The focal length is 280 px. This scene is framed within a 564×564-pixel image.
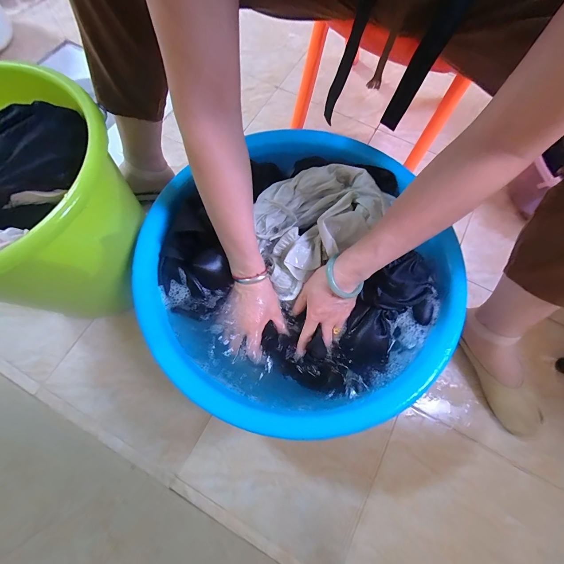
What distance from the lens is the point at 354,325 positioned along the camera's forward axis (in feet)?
1.396

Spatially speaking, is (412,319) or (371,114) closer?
(412,319)

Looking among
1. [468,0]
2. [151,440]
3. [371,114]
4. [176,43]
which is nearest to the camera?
[176,43]

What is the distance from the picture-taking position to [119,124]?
49.5 cm

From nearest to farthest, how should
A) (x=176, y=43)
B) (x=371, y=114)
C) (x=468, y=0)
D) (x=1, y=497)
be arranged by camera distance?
1. (x=176, y=43)
2. (x=1, y=497)
3. (x=468, y=0)
4. (x=371, y=114)

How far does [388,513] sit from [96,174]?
2.158ft

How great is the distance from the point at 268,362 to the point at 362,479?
285mm

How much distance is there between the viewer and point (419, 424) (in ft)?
1.678

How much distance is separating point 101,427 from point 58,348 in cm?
17.9

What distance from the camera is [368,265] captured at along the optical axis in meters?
0.366

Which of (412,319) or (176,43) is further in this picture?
(412,319)

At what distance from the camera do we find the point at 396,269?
412 millimetres

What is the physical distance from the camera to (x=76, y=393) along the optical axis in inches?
20.19

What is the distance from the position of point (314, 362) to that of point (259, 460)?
0.751 feet

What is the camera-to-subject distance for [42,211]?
0.386 m

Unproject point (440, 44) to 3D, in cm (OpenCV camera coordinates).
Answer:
(21.2, -31.9, 37.2)

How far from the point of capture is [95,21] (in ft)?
1.133

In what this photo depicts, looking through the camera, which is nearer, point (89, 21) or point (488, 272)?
point (89, 21)

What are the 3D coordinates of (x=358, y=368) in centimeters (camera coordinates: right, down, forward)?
(11.2, 12.5, 40.3)

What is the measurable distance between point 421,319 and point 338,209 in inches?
8.33

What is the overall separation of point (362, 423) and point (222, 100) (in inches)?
16.14

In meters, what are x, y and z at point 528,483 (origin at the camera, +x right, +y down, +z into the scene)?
(0.421, 0.345, 0.474)

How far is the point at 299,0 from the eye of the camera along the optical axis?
1.292 ft
